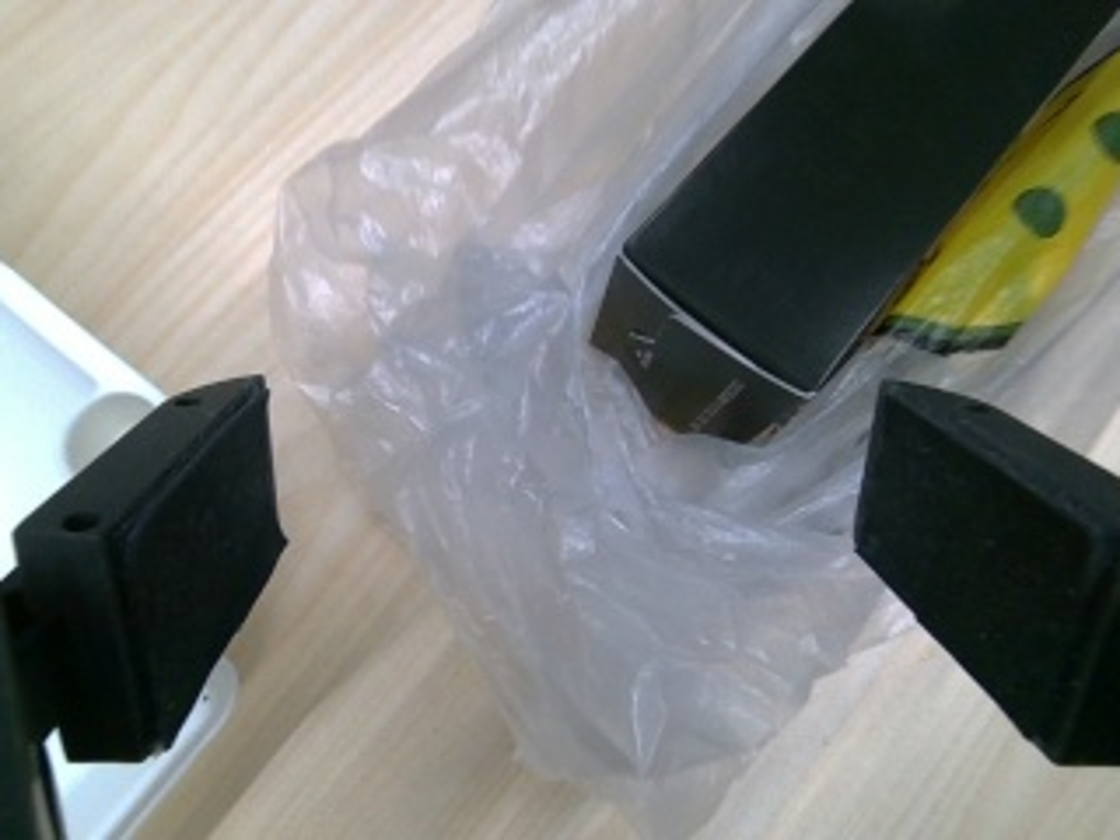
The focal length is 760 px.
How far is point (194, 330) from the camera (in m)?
0.208
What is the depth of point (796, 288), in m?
0.152
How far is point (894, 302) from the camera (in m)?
0.156
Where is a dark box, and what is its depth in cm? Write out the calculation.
Location: (764, 271)
Edge pixels: (764, 97), (930, 247)
Apparent span = √((930 − 764)² + (247 − 97)²) = 224 px
True span ≈ 4.7 cm
Depth = focal length × true span ÷ apparent span = 760 × 4.7 ÷ 224 = 15.9 cm
